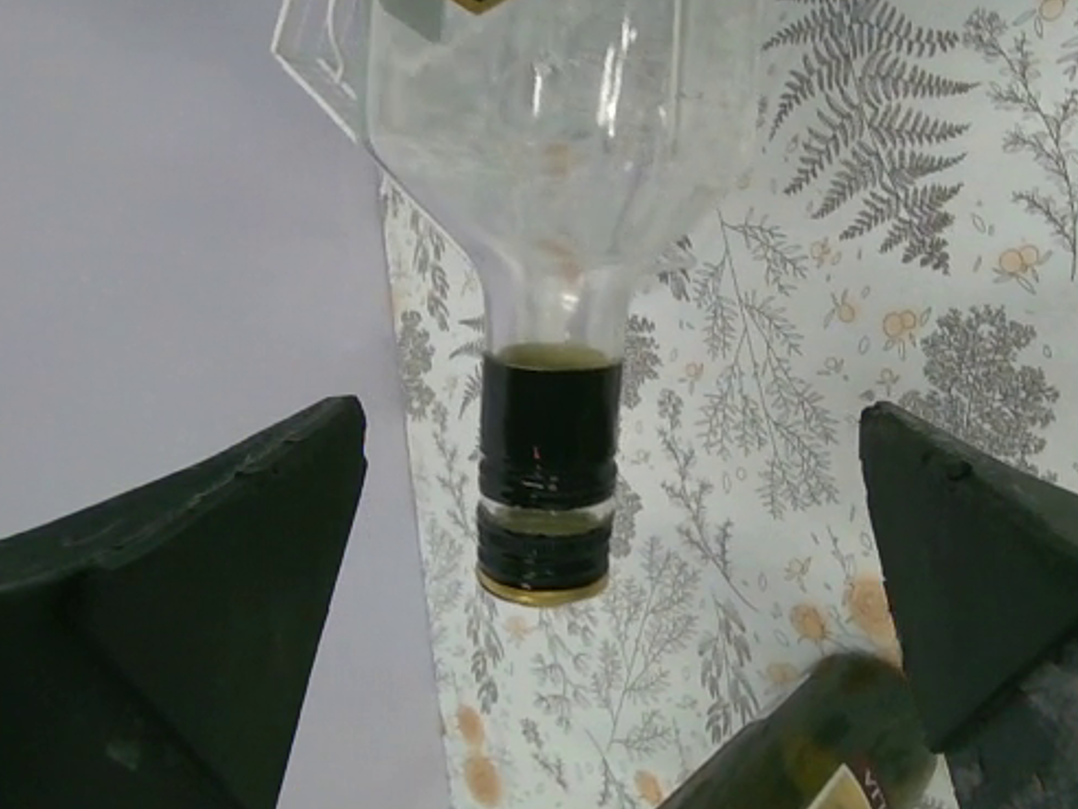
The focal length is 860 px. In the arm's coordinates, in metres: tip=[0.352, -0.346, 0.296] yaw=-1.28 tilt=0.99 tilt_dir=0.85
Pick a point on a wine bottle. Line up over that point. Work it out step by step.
Wine bottle: at (838, 759)
Spot straight below the gripper: (1018, 321)
Gap right in the picture ≈ -0.040 m
Gap up in the picture ≈ -0.176 m
Picture right, in the arm's axes = (cos(yaw), sin(yaw)) = (cos(-1.28), sin(-1.28)) = (0.287, -0.958)
Picture up, in the arm's axes = (-sin(yaw), cos(yaw)) = (0.958, 0.287)
Move = gap right * picture right + gap up * picture up = -0.040 * (0.287, -0.958) + (-0.176) * (0.958, 0.287) = (-0.180, -0.012) m
New position = tip + move = (0.352, -0.346) + (-0.180, -0.012) = (0.172, -0.358) m
Length of the move = sqrt((-0.180)^2 + (-0.012)^2) = 0.180 m
Lined up before moving (within 0.02 m)? 0.180 >= 0.02, so no
